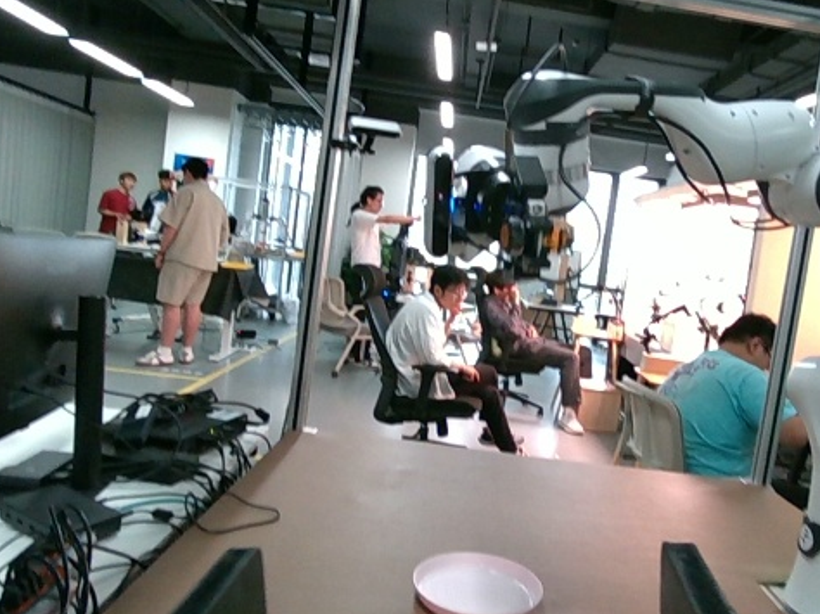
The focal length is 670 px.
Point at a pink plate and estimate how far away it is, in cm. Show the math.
Position in the image: (478, 587)
Opposite edges: (414, 589), (544, 589)
Size in the image = 544 - 414 = 130 px
Real size ≈ 18.6 cm
Depth = focal length * real size / size in the image = 670 * 18.6 / 130 = 95.9 cm
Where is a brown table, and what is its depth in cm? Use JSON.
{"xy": [348, 521], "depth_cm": 111.3}
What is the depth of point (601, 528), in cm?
126.0
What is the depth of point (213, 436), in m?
1.338
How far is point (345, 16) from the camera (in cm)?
143.3
